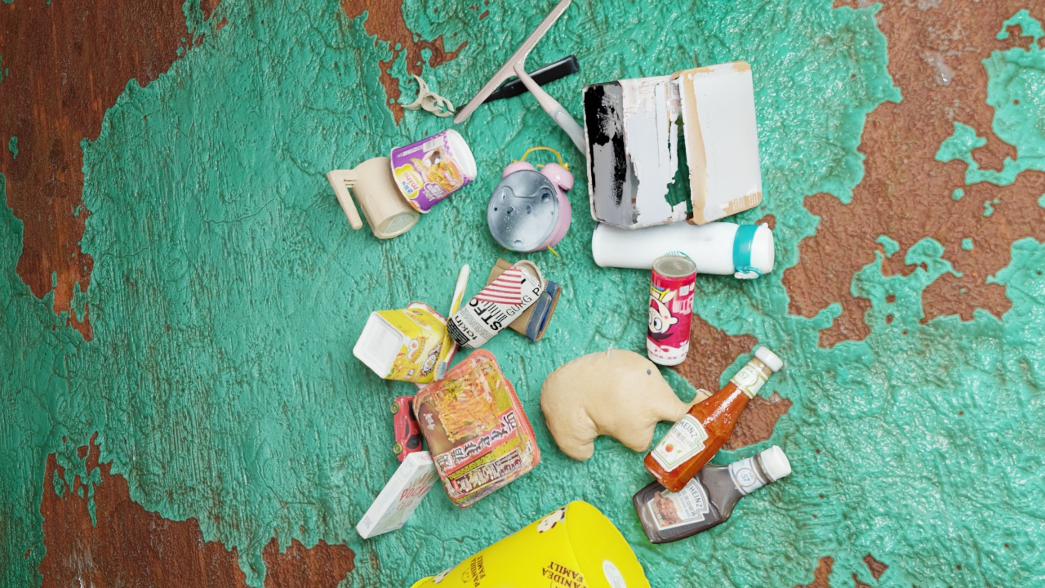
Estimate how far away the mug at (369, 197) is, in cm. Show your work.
Endpoints: (356, 166), (394, 237)
Physical size ≈ 12.7 cm
Apparent size = √((394 - 356)² + (237 - 166)²) = 81 px
Focal length ≈ 750 px
Distance = focal length · physical size / apparent size = 750 · 12.7 / 81 = 117.6 cm
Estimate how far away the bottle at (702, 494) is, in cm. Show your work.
Endpoints: (639, 519), (791, 469)
Physical size ≈ 19.7 cm
Apparent size = √((791 - 639)² + (519 - 469)²) = 160 px
Distance = focal length · physical size / apparent size = 750 · 19.7 / 160 = 92.3 cm
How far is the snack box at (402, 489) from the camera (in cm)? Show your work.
Endpoints: (427, 451), (364, 538)
Physical size ≈ 16.3 cm
Apparent size = √((427 - 364)² + (538 - 451)²) = 107 px
Distance = focal length · physical size / apparent size = 750 · 16.3 / 107 = 114.3 cm
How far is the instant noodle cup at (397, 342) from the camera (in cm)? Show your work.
Endpoints: (354, 345), (454, 345)
Physical size ≈ 15.0 cm
Apparent size = 454 - 354 = 100 px
Distance = focal length · physical size / apparent size = 750 · 15.0 / 100 = 112.5 cm
